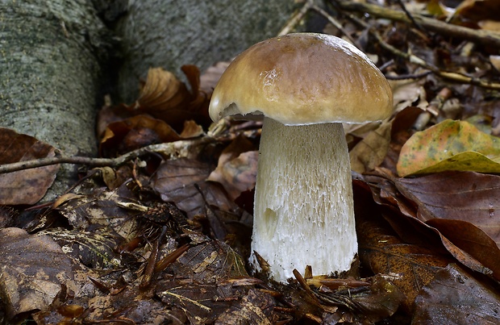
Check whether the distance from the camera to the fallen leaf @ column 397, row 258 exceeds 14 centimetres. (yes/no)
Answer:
yes
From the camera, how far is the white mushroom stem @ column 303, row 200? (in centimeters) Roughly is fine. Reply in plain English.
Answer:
Around 33 centimetres.
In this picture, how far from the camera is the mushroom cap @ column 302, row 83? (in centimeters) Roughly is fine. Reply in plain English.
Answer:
That's 29 centimetres.
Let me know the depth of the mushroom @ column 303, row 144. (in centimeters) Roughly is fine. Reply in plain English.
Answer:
I'd say 33 centimetres.
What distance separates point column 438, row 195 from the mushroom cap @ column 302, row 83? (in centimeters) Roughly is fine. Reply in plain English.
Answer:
Roughly 14 centimetres.
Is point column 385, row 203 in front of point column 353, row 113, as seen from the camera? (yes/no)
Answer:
no
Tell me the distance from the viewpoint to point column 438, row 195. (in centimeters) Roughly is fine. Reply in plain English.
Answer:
The depth is 37 centimetres.
